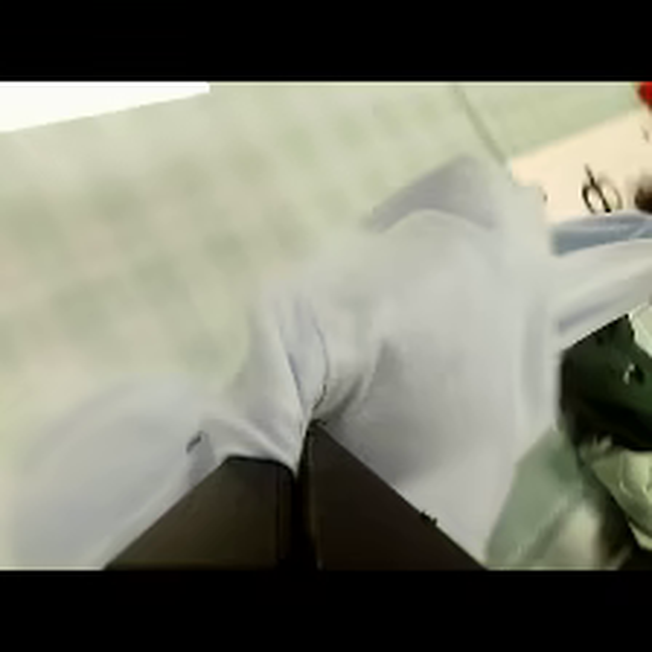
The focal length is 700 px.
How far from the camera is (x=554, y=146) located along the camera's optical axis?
1.016 metres

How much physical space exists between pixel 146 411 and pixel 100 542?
0.107 metres

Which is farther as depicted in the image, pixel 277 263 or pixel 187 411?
pixel 277 263

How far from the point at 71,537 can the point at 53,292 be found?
0.625ft

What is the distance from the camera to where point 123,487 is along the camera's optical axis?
52.2cm

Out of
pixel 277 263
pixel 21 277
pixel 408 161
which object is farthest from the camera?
pixel 408 161

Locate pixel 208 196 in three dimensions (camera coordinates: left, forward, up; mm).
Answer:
(91, 663, 134)

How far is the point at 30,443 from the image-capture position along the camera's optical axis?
507 millimetres

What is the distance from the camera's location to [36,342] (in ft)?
1.754

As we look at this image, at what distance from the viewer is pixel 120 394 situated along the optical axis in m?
0.551

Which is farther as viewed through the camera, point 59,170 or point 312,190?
point 312,190

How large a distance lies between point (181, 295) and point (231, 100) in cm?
24.0

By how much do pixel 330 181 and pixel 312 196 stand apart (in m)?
0.035

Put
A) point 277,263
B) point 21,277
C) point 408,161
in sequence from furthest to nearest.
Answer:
point 408,161 → point 277,263 → point 21,277

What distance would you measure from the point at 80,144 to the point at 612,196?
2.562 feet

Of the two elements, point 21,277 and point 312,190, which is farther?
point 312,190

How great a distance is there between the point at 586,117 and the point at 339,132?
0.527m

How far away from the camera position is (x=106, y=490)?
515 mm

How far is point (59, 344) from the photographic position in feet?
1.780

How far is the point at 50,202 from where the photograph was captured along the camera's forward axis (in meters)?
0.579

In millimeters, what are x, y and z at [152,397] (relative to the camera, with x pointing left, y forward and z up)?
(121, 563, -48)

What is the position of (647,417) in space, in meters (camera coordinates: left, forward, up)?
(-0.380, 0.772, -0.089)

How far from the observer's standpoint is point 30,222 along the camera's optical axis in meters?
0.564
